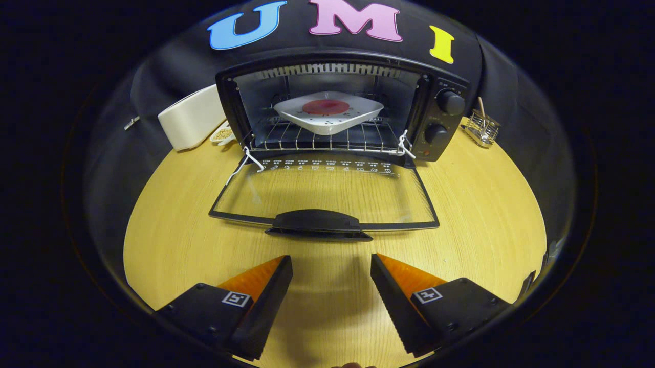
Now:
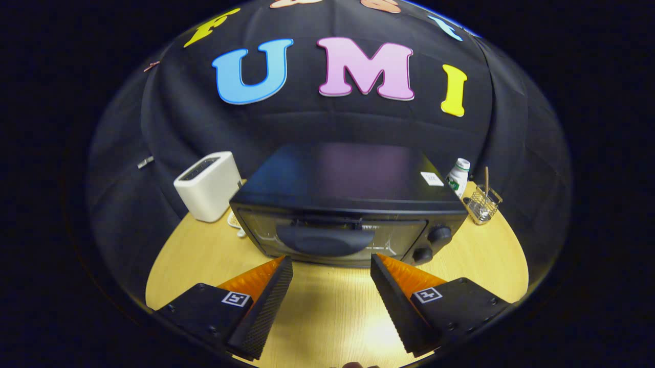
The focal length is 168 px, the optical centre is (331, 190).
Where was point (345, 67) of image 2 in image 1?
[334, 15]
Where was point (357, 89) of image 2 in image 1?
[347, 30]
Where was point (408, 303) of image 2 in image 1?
on the gripper
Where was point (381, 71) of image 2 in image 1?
[370, 20]
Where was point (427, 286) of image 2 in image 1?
on the gripper
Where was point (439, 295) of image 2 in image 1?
on the gripper
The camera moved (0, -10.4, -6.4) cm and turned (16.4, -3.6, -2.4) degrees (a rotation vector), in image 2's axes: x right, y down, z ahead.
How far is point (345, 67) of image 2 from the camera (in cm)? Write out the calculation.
Match in image 1: (334, 15)
Lens distortion: too large to triangulate
Depth by eye ≈ 46.8 cm
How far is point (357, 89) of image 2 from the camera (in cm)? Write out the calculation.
Match in image 1: (347, 30)
Lens distortion: too large to triangulate
Depth by eye ≈ 53.2 cm
